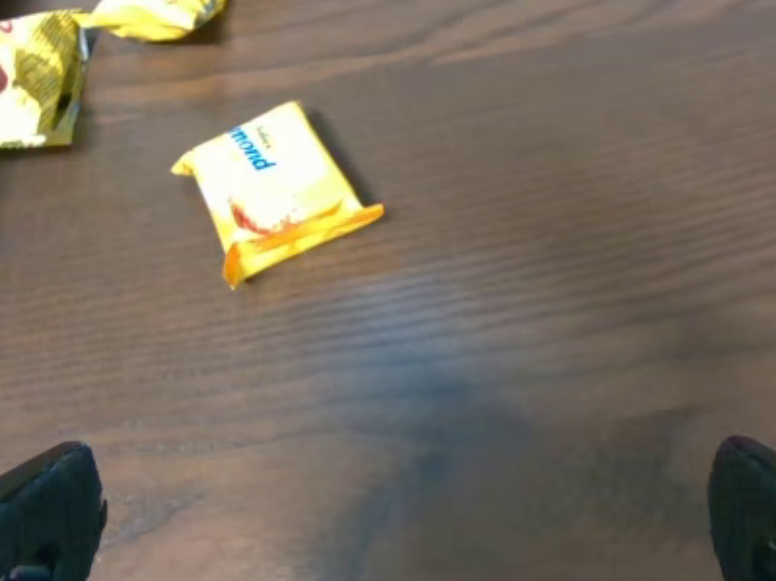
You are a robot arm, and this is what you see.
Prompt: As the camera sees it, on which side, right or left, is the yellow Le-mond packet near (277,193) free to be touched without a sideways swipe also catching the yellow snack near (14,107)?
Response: right

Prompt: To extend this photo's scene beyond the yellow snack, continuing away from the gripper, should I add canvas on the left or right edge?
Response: left

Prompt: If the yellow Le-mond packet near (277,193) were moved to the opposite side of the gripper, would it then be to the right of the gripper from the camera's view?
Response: yes

